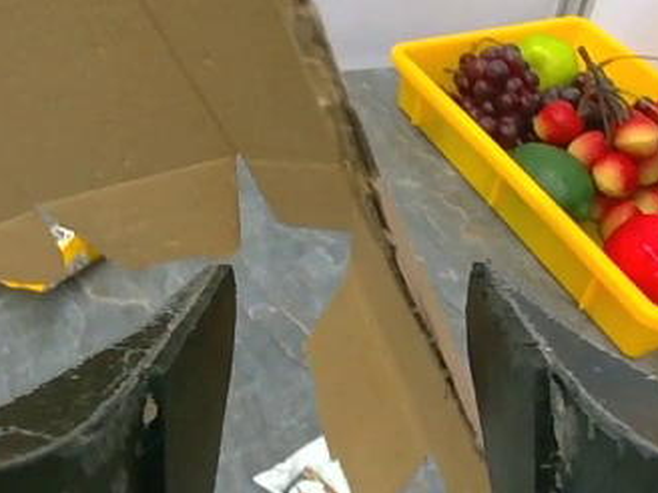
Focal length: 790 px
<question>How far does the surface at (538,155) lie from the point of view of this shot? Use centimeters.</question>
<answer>Approximately 63.8 centimeters.</answer>
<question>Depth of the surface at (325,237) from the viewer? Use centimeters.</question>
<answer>Approximately 63.0 centimeters.</answer>
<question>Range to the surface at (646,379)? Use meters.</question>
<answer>Approximately 0.092 meters.</answer>
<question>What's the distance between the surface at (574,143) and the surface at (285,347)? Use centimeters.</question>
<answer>Approximately 30.8 centimeters.</answer>
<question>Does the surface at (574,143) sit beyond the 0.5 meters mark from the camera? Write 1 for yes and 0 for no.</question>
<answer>1</answer>
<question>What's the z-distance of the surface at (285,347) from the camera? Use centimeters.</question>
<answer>Approximately 54.7 centimeters.</answer>
